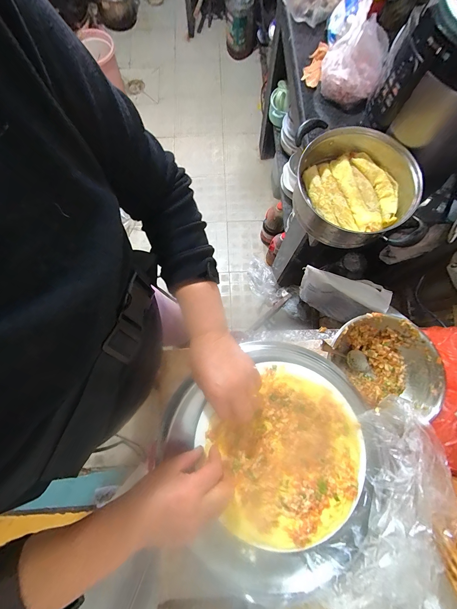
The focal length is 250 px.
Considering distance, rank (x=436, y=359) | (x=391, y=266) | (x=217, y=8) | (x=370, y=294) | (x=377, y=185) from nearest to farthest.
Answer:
(x=436, y=359) → (x=377, y=185) → (x=370, y=294) → (x=391, y=266) → (x=217, y=8)

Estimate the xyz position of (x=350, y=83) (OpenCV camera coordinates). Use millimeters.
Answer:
(290, -524, 600)

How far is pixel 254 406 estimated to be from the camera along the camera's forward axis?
1.070ft

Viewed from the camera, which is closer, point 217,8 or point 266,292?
point 266,292

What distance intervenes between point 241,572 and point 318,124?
2.548 ft

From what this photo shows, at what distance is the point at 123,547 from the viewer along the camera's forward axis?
25.8 cm

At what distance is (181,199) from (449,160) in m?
0.67

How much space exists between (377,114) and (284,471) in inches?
28.09

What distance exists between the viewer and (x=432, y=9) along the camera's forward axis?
1.326ft

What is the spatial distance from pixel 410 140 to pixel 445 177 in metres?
0.15

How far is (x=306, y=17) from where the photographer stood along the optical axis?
0.72 metres

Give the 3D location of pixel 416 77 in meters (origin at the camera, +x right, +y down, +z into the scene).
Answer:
(0.329, -0.397, 0.442)

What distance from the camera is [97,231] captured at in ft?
0.62

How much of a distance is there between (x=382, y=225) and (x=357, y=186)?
4.23 inches

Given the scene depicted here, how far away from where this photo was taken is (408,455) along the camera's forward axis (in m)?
0.34

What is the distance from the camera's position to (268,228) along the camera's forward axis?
1240mm

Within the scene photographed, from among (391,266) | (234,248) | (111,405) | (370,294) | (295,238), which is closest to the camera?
(111,405)

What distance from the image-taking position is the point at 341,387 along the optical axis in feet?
1.25

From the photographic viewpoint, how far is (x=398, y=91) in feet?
1.56

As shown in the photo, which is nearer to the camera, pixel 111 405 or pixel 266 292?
pixel 111 405

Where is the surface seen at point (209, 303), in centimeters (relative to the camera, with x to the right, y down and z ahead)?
(-2.4, -0.1, 32.6)

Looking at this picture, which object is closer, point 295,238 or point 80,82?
point 80,82

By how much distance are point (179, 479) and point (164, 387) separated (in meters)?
0.20
